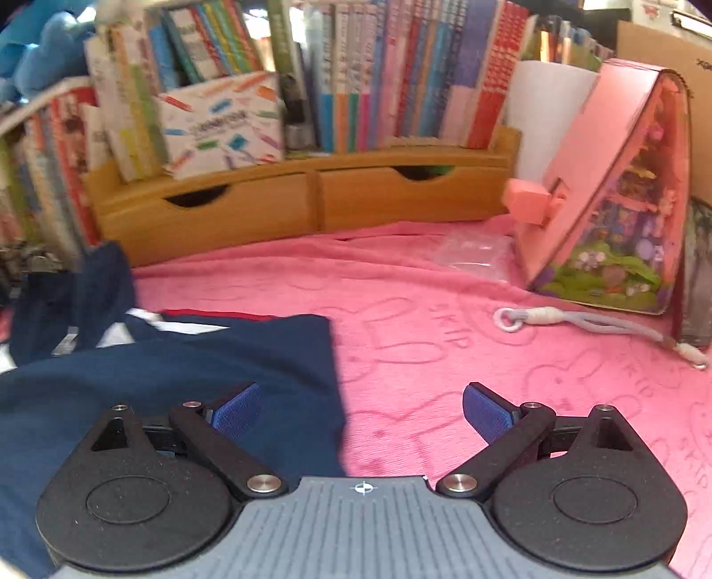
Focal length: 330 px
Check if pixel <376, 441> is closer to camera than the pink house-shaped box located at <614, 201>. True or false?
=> true
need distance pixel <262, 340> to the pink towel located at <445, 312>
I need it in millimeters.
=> approximately 143 millimetres
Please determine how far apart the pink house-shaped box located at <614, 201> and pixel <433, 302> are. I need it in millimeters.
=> approximately 185 millimetres
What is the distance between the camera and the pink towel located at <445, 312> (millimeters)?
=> approximately 261 millimetres
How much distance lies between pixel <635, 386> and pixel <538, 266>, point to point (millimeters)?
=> approximately 136 millimetres
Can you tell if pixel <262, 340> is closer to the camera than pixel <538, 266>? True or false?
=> true
